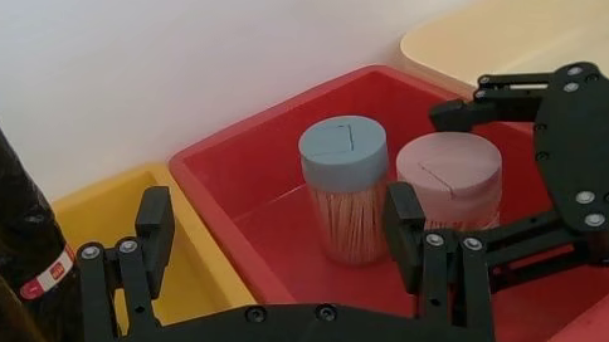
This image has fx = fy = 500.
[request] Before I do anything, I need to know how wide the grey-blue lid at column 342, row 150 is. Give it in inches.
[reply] 1.9 inches or so.
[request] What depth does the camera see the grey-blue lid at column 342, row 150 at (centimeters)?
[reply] 27.9 centimeters.
